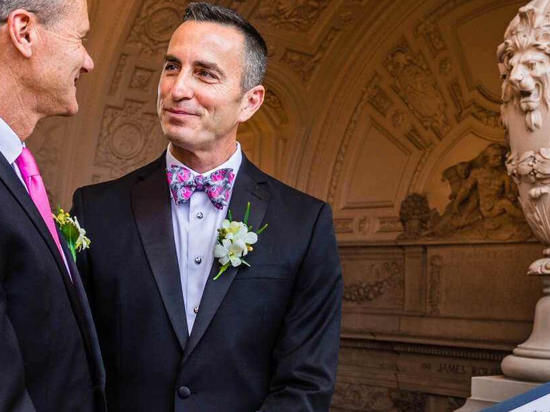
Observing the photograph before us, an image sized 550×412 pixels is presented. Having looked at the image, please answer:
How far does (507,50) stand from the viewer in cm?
324

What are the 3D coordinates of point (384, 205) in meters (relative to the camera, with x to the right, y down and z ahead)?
(1.80, 0.00, 14.47)

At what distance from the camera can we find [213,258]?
7.04ft

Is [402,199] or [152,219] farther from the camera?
[402,199]

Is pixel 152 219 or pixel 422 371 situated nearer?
pixel 152 219

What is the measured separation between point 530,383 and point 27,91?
2114 mm

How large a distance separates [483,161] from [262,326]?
11381 millimetres

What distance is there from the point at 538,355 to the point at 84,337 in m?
2.06

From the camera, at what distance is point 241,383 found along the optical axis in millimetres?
2058

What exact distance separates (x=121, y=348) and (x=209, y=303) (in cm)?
23

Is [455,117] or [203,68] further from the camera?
[455,117]

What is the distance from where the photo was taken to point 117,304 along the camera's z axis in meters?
2.09

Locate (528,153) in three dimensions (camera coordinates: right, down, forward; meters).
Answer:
(0.93, -0.19, 3.20)

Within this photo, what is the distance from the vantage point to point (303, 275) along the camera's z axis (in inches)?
85.1

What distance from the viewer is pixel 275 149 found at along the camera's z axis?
612 inches

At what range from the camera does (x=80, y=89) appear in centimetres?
1340

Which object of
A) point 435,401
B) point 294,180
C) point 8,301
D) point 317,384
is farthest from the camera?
point 294,180

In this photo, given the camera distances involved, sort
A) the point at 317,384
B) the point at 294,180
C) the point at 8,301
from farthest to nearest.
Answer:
1. the point at 294,180
2. the point at 317,384
3. the point at 8,301

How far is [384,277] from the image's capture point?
1420 centimetres

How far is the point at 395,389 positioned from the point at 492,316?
6.76 feet

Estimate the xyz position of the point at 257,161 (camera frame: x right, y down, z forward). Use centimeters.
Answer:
(-29, -76, 1545)

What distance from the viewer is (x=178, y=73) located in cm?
228

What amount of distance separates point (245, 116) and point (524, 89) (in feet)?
4.10
